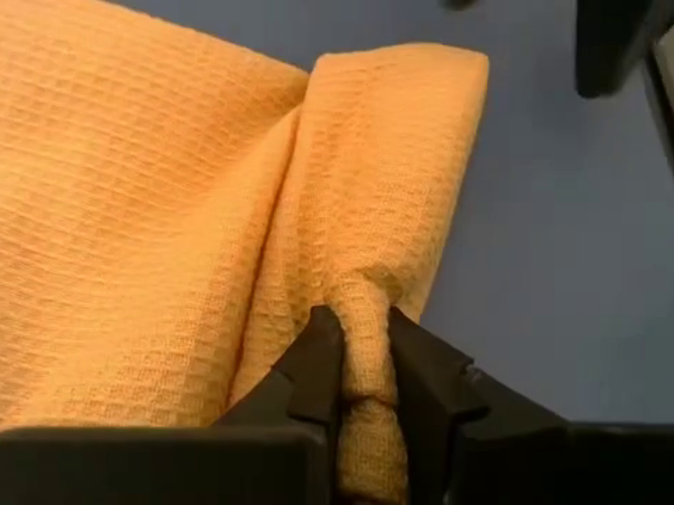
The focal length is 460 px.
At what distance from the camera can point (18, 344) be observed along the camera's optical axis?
0.10m

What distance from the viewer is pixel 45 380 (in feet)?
0.31

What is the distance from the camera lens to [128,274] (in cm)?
10.8

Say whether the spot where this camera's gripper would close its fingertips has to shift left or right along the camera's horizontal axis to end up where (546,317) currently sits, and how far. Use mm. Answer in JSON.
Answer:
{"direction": "right", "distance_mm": 58}

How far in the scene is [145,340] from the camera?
3.73 inches

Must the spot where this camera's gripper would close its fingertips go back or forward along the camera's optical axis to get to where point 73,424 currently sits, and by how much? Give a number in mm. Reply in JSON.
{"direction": "back", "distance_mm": 22}

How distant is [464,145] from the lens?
0.12 m

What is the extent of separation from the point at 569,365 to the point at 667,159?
0.10m

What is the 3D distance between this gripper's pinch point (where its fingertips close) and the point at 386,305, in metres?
0.01

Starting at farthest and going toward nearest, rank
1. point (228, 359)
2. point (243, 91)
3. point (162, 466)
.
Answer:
point (243, 91)
point (228, 359)
point (162, 466)

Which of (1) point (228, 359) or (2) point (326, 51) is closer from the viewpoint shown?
(1) point (228, 359)

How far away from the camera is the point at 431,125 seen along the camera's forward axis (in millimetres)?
118

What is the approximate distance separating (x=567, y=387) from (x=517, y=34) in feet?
0.45

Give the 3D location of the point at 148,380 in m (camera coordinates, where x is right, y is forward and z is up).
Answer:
(-0.039, 0.091, -0.026)

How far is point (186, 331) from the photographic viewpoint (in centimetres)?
9.6

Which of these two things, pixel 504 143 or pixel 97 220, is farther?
pixel 504 143

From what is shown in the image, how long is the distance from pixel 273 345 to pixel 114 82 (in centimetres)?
8.4

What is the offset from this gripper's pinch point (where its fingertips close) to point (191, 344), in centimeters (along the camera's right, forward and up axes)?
(-3.5, -1.4, 0.0)

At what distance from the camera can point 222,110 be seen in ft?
0.42

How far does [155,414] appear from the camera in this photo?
0.292ft

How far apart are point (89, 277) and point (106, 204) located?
0.02 metres

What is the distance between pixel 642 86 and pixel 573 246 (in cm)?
9.1

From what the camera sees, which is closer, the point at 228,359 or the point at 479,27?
the point at 228,359

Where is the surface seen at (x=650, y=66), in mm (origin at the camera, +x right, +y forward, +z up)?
(132, 199, 79)

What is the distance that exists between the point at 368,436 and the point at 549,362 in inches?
2.91

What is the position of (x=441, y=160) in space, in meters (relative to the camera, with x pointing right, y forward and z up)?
(0.025, 0.113, 0.023)

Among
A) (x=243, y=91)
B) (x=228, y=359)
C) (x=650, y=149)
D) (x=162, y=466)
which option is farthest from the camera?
(x=650, y=149)
